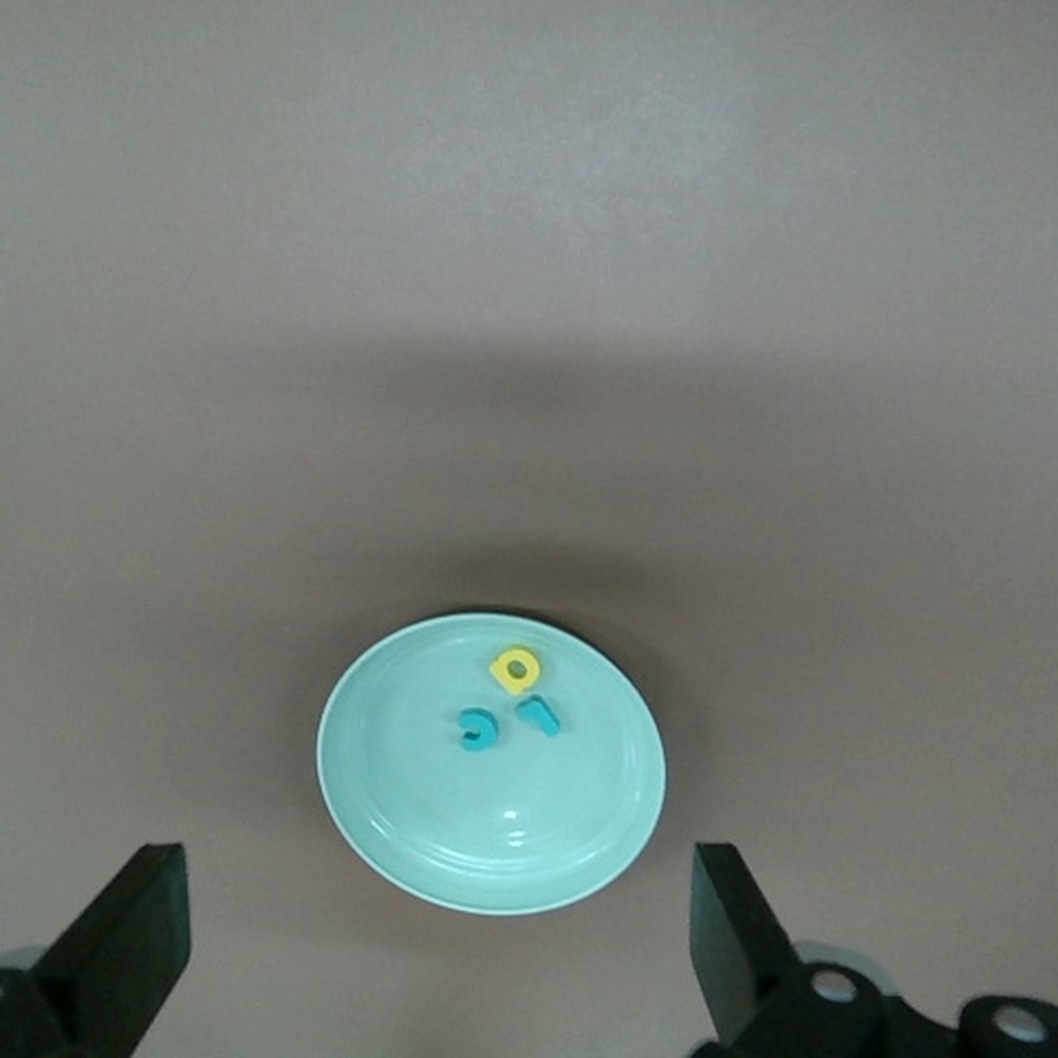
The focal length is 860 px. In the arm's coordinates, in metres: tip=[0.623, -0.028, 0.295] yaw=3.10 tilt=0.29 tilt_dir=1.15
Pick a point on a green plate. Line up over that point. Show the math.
Green plate: pixel (424, 818)
Where the gripper would land: (537, 456)
Error right in the image ~ -0.069 m
Error up in the image ~ -0.224 m
Image right, in the arm's axes = (cos(yaw), sin(yaw)) = (cos(3.10), sin(3.10)) = (-0.999, 0.042)
Image up, in the arm's axes = (-sin(yaw), cos(yaw)) = (-0.042, -0.999)
Move = error right * image right + error up * image up = -0.069 * (-0.999, 0.042) + (-0.224) * (-0.042, -0.999) = (0.078, 0.221) m
Target = tip + move = (0.623, -0.028) + (0.078, 0.221) = (0.701, 0.193) m
Length of the move = sqrt(0.078**2 + 0.221**2) = 0.234 m
Lined up to begin with (within 0.02 m)? 0.234 >= 0.02, so no
